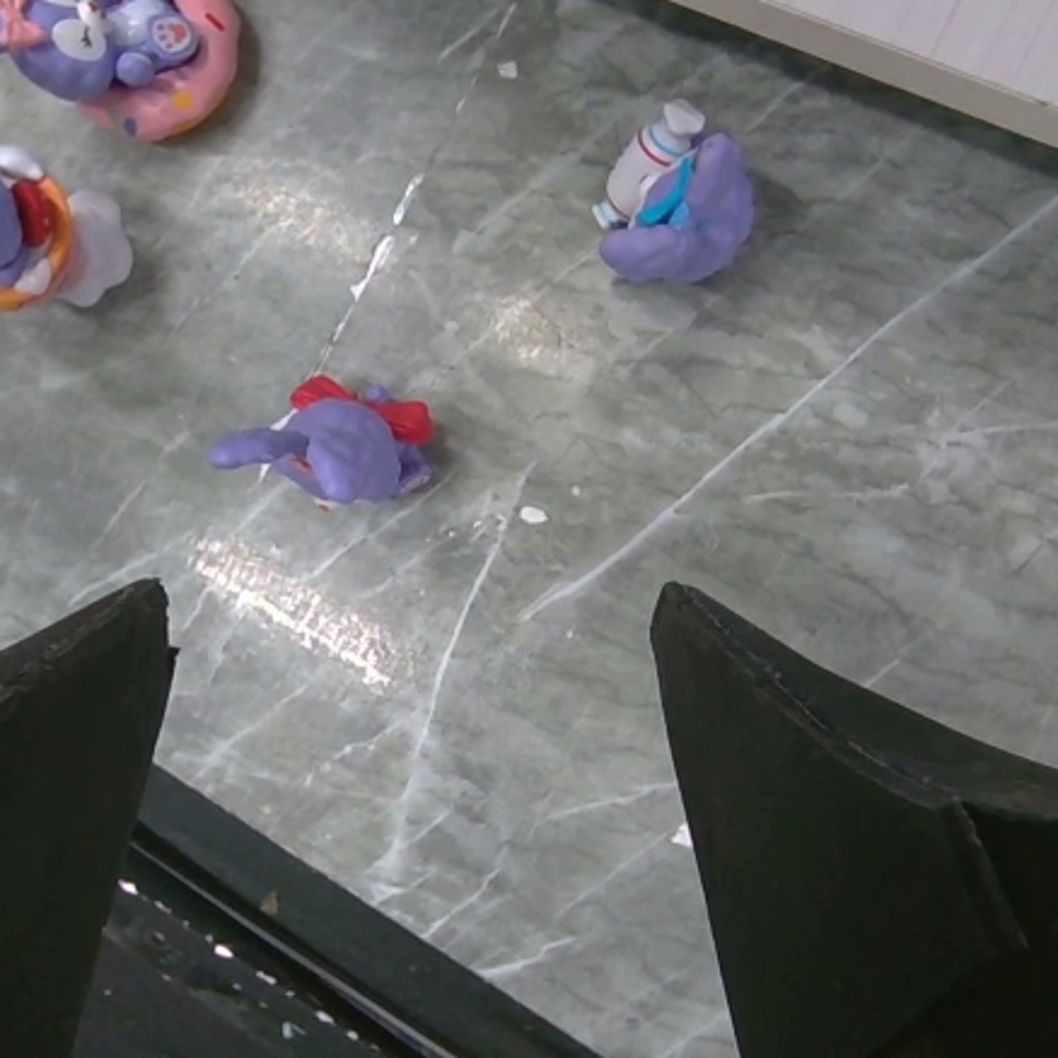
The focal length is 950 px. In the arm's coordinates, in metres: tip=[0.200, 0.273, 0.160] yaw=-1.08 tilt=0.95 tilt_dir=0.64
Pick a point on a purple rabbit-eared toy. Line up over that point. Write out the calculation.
Purple rabbit-eared toy: pixel (78, 37)
Where the gripper would land: (532, 579)
Gap right in the picture ≈ -0.129 m
Gap up in the picture ≈ 0.163 m
Picture right, in the arm's axes = (cos(yaw), sin(yaw)) = (cos(-1.08), sin(-1.08)) = (0.471, -0.882)
Picture up, in the arm's axes = (-sin(yaw), cos(yaw)) = (0.882, 0.471)
Move = gap right * picture right + gap up * picture up = -0.129 * (0.471, -0.882) + 0.163 * (0.882, 0.471) = (0.083, 0.191) m
Goal = tip + move = (0.200, 0.273) + (0.083, 0.191) = (0.283, 0.464) m
Length of the move = sqrt(0.083^2 + 0.191^2) = 0.208 m
Lined up before the move (within 0.02 m)? 0.208 >= 0.02, so no
